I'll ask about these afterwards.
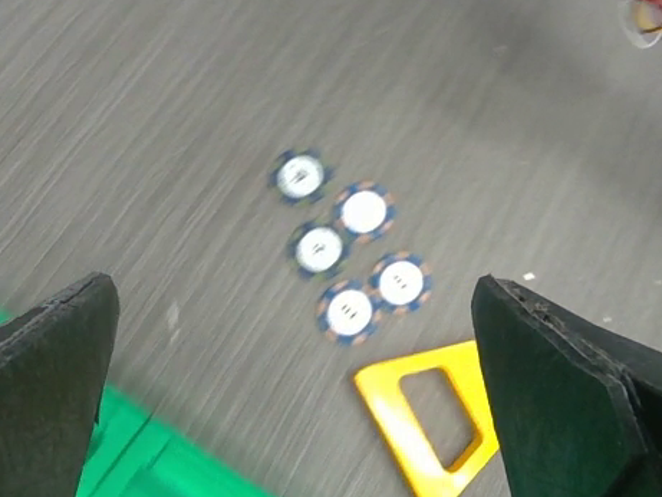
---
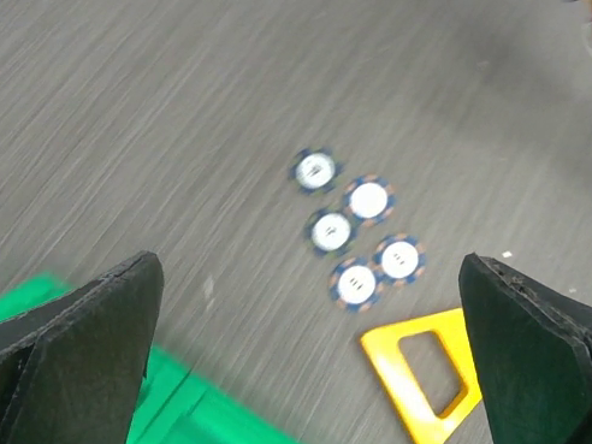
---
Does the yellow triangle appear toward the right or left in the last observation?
right
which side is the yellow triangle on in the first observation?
right
